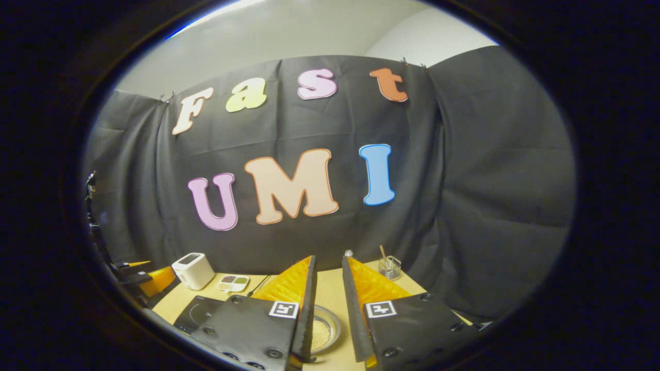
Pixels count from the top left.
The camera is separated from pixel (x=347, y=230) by 716mm.
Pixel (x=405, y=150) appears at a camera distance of 722mm.
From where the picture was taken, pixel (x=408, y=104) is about 710mm away.
